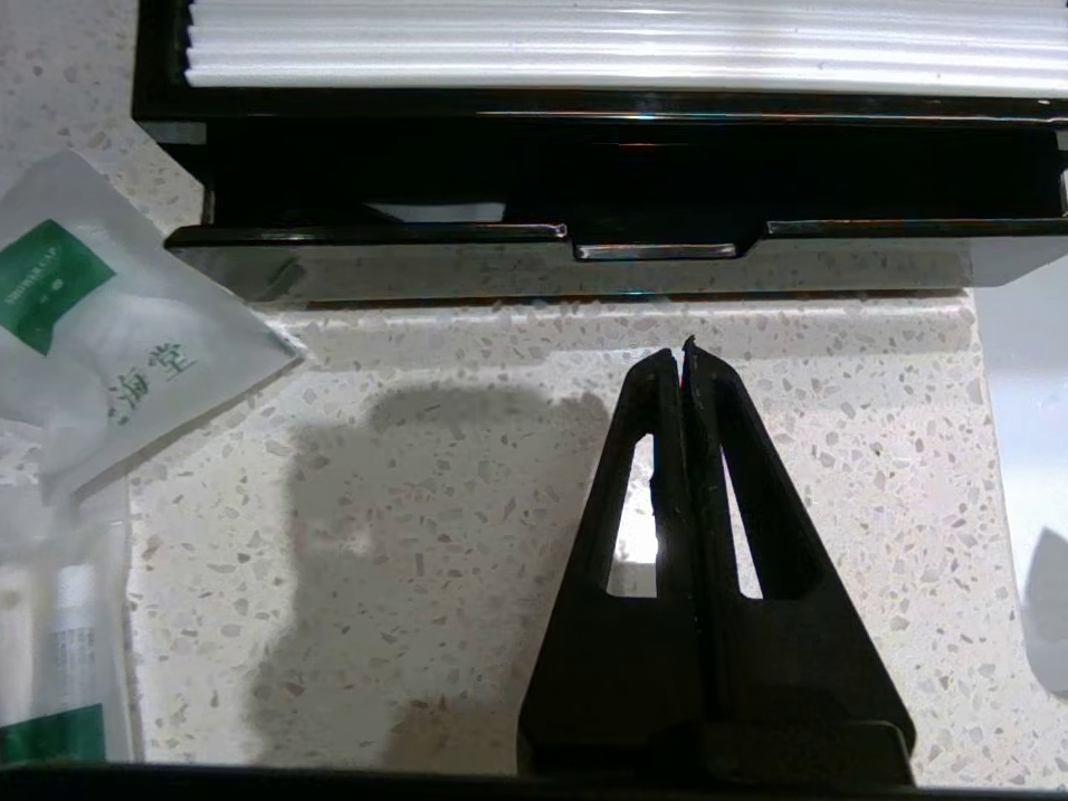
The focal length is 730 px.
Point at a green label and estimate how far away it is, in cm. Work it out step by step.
Pixel: (37, 303)
Endpoints: (0, 324), (75, 236)
Apparent size = √((75 - 0)² + (324 - 236)²) = 116 px
True size ≈ 2.8 cm
Depth = focal length · true size / apparent size = 730 · 2.8 / 116 = 17.6 cm
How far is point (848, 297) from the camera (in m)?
0.222
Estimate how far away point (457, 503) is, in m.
0.201
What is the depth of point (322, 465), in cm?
19.9
